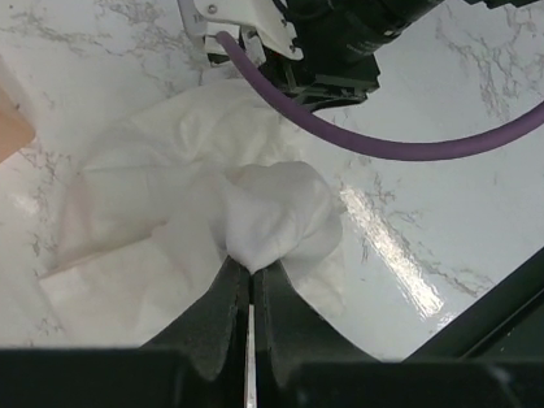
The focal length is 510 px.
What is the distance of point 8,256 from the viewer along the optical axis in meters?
0.44

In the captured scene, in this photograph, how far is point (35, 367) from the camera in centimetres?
3.3

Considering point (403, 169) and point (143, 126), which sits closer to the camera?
point (143, 126)

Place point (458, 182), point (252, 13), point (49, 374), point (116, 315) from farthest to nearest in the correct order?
point (458, 182)
point (116, 315)
point (252, 13)
point (49, 374)

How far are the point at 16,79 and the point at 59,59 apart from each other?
0.04m

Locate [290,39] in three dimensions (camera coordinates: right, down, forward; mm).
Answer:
(11, -105, 323)

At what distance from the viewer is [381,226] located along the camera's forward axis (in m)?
0.48

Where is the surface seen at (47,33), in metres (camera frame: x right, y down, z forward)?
(-0.209, -0.159, 0.461)

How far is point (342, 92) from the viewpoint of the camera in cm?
37.4

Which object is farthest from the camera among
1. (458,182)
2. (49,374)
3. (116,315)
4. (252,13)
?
(458,182)

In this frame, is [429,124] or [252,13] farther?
[429,124]

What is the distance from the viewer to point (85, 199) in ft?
1.44

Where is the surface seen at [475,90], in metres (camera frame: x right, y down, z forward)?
(0.199, -0.111, 0.497)

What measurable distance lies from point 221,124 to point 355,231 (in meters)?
0.16

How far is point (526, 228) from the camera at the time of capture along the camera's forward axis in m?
0.49

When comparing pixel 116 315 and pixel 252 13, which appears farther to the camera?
pixel 116 315

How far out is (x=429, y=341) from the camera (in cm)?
47.1

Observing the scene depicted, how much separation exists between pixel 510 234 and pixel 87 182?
394 millimetres

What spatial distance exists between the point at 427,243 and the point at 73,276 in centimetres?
31.7

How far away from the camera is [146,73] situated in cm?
46.7

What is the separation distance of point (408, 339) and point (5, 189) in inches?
15.25

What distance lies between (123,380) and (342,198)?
44.9 centimetres

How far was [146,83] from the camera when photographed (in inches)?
18.35
